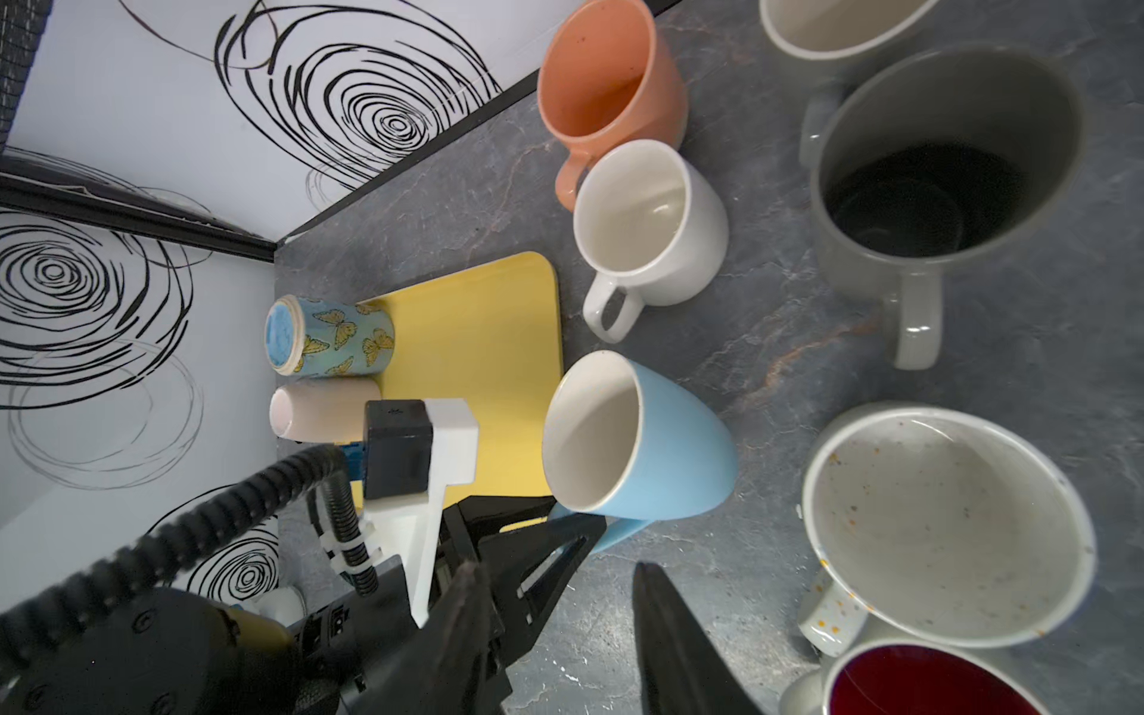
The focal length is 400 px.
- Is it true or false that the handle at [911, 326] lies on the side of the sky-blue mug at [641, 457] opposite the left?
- True.
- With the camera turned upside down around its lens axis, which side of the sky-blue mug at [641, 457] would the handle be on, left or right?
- Left.
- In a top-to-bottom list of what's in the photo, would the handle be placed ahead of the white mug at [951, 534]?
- Yes.
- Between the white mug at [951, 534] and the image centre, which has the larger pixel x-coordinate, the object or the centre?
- The object.
